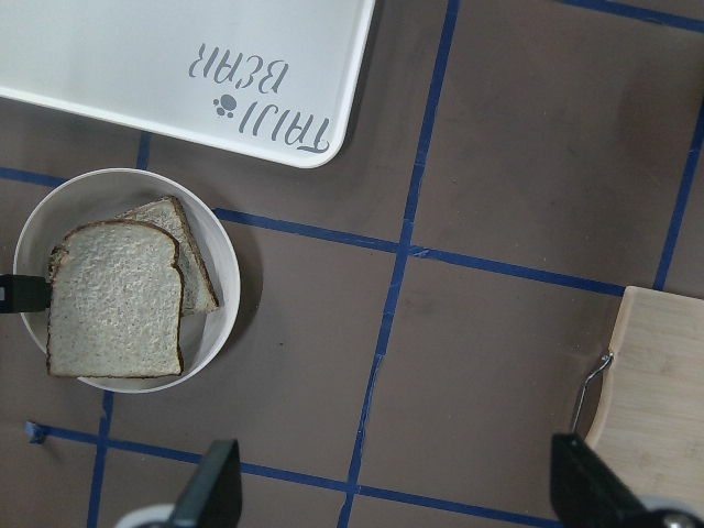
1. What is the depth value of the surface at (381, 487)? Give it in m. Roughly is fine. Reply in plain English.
The range from the camera to the surface at (381, 487) is 0.50 m.
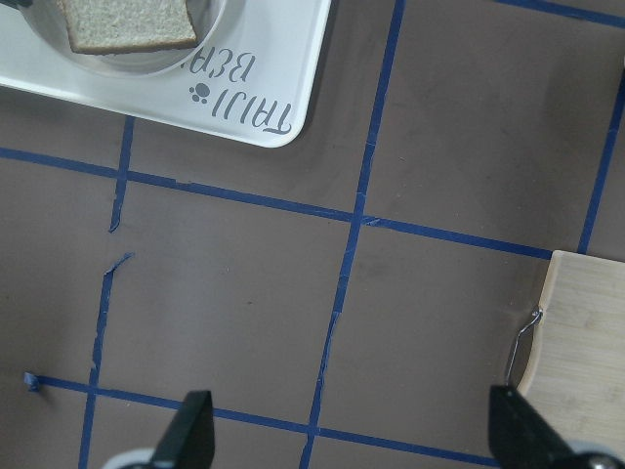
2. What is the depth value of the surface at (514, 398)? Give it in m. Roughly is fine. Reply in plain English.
The range from the camera to the surface at (514, 398) is 0.13 m.
